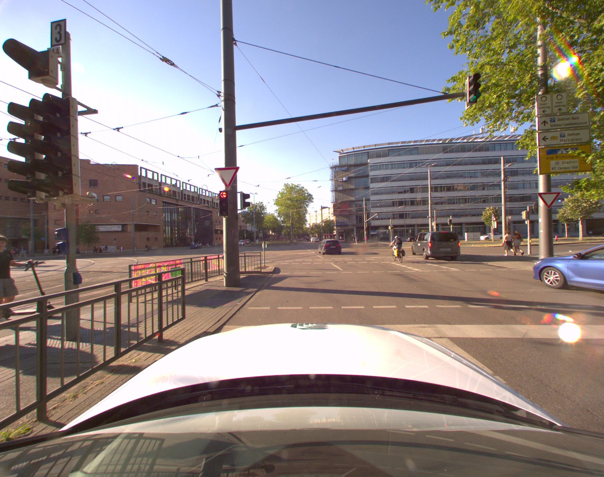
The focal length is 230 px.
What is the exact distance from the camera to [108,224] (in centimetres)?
5250

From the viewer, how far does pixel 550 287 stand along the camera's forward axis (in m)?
6.68

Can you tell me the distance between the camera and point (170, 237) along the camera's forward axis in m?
62.8

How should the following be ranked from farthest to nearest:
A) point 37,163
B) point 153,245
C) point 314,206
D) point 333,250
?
point 153,245 → point 314,206 → point 333,250 → point 37,163

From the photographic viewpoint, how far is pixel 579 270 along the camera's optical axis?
19.6 ft

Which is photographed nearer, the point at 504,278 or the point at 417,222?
the point at 504,278

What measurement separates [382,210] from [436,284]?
181ft

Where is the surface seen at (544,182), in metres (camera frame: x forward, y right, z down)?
(56.95, 60.00, -13.52)

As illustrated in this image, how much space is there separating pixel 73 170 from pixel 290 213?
69247 mm

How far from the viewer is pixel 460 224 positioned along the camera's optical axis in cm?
5845

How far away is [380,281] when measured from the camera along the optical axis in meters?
7.80

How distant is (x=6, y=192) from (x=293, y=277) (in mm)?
77615

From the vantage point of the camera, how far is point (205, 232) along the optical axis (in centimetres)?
7499

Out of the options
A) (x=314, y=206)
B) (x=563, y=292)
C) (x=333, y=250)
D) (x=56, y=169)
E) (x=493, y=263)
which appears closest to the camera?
(x=56, y=169)

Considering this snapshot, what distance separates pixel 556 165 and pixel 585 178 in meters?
1.63

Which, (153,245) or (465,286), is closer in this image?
(465,286)

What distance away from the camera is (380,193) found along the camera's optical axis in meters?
59.5

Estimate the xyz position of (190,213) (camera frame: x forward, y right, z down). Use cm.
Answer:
(6100, -3117, -640)

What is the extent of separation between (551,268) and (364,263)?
7.66m

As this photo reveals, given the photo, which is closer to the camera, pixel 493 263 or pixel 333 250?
pixel 493 263

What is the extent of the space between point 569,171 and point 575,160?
1.70 feet

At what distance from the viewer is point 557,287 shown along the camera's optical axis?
648cm

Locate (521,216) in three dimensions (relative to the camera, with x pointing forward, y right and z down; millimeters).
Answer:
(16735, 15936, -1503)
